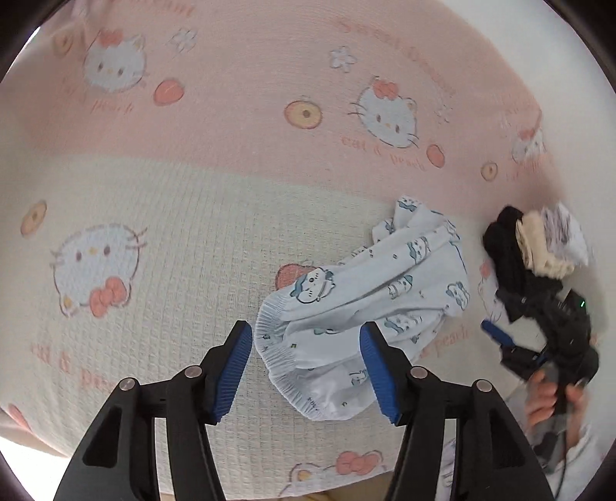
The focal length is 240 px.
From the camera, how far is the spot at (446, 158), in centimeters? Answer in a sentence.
The distance between the lens and the spot at (446, 158) is 48.7 centimeters.
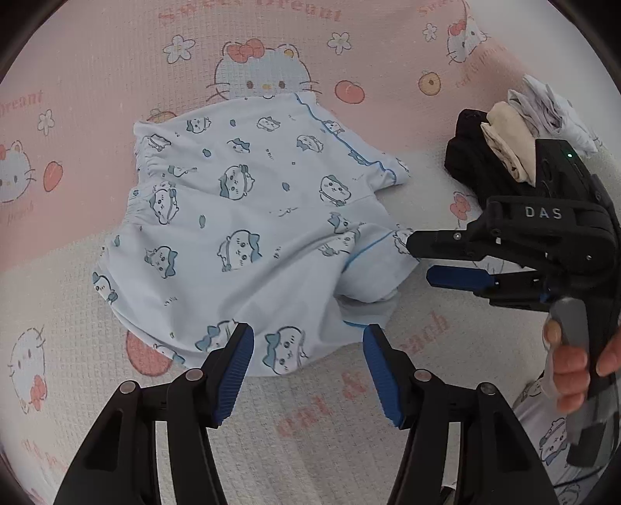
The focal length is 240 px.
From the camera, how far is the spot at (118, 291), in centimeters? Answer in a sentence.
The distance between the lens and the spot at (118, 291) is 16.4 centimeters.
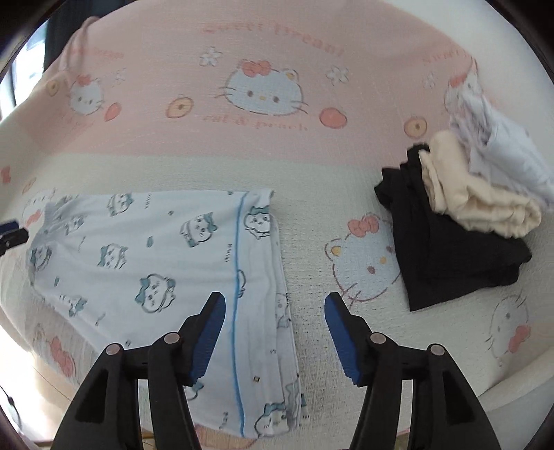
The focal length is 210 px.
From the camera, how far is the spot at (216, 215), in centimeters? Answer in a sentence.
The distance between the lens and the spot at (216, 215) is 21.0 centimeters.
